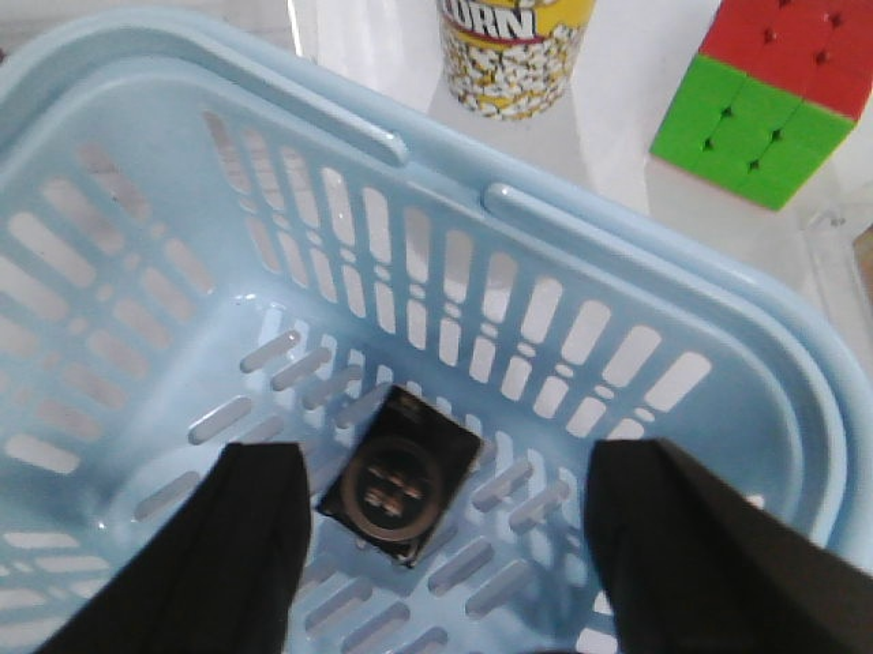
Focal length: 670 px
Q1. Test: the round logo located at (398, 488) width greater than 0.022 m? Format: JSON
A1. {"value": true}

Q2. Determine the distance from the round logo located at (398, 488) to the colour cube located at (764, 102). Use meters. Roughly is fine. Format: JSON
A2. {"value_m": 0.28}

